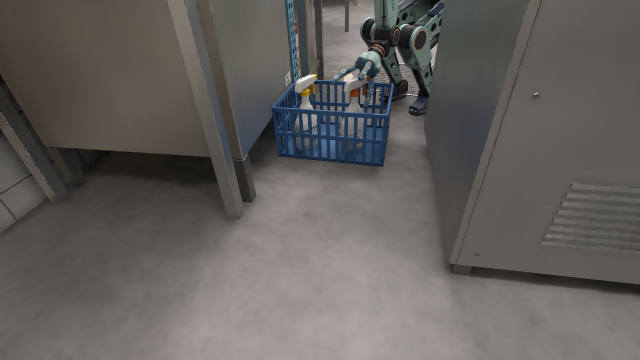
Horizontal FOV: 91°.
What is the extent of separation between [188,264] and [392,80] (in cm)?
125.2

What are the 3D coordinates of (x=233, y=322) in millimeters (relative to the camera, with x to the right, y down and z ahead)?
(-185, 304, 680)

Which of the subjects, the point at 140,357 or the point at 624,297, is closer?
the point at 140,357

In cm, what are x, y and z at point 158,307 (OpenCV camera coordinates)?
(-36.3, 28.7, 71.6)

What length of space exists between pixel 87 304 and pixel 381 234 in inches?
28.64

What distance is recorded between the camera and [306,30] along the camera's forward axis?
1.344 metres

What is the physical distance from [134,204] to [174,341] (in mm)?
533

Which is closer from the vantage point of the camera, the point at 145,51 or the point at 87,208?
the point at 145,51

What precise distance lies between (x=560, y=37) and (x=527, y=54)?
0.040 meters

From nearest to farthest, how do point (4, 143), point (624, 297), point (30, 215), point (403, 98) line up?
point (624, 297) → point (4, 143) → point (30, 215) → point (403, 98)

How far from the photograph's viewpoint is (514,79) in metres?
0.464

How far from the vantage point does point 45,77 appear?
2.815ft

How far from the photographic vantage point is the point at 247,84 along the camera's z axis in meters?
0.894

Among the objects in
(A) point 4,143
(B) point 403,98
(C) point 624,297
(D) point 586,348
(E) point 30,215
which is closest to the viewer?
(D) point 586,348

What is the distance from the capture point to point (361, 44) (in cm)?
257.3

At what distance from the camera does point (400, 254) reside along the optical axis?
81.2 cm

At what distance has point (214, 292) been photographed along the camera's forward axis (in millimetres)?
742

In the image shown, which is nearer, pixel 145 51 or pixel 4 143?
pixel 145 51

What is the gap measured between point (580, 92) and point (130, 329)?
921mm

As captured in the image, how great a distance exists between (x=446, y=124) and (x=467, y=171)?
10.06 inches

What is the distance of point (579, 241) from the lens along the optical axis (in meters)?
0.612

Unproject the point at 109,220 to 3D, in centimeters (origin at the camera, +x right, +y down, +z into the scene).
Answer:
(-63.4, 12.2, 96.0)

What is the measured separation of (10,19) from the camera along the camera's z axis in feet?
2.547
